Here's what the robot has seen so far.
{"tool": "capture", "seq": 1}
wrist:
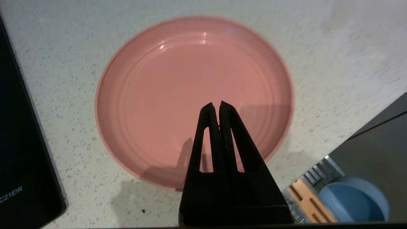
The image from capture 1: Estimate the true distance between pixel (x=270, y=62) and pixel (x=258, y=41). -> 2.8 centimetres.
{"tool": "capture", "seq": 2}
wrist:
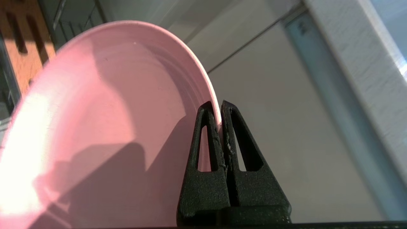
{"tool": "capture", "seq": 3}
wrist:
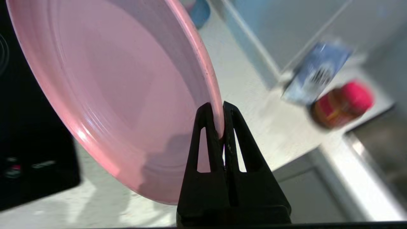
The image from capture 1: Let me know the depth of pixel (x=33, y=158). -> 21.9 centimetres.
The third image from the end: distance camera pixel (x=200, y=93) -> 21.7 centimetres.
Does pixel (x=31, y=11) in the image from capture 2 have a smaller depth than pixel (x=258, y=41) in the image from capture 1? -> No.
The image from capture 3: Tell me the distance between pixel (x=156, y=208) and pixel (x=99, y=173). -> 10.0 centimetres.
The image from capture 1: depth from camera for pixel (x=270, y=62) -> 21.4 centimetres.
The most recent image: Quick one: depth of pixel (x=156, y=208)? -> 30.6 centimetres.
